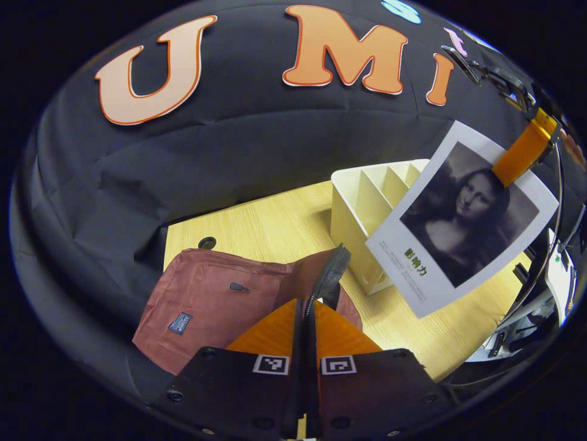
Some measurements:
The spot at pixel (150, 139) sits thirteen inches from the camera.
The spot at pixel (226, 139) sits sixteen inches from the camera.
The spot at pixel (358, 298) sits fourteen inches from the camera.
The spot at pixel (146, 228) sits nineteen inches from the camera.
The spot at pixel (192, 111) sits thirteen inches from the camera.
